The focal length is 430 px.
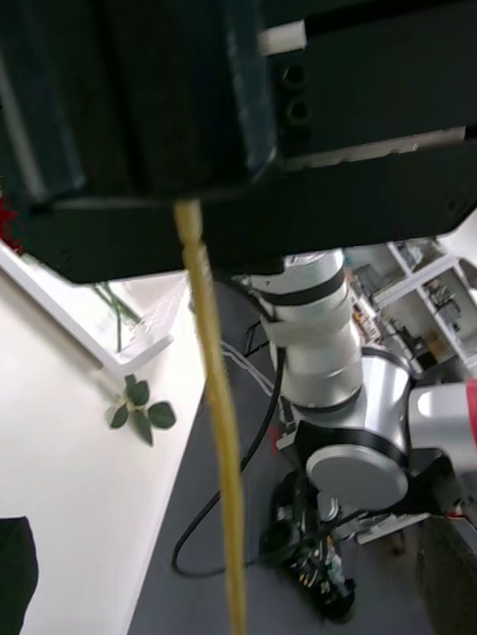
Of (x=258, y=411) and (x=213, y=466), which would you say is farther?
(x=258, y=411)

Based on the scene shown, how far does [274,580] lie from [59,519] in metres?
1.898

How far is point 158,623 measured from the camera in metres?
1.372

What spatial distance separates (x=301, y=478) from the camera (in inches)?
96.75

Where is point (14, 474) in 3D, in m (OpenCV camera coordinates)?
(-0.232, 0.163, 0.440)

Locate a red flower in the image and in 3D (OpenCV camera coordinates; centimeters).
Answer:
(0, 220), at (-31.9, -13.1, 56.7)

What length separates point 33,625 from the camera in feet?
1.235

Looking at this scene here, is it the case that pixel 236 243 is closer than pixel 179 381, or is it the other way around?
pixel 236 243

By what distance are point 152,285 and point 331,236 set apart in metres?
0.749

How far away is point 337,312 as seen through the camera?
0.327 meters

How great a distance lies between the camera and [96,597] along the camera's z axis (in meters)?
0.439

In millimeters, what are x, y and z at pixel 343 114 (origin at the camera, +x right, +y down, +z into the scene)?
(22, -42, 88)

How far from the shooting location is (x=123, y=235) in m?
0.105

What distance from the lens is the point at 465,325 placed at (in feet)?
13.096

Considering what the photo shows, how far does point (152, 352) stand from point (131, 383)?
2.91 inches

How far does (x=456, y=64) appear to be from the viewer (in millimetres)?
86

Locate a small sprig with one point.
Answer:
(136, 414)

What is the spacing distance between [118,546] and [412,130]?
53.8 centimetres

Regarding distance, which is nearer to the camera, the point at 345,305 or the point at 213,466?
the point at 345,305
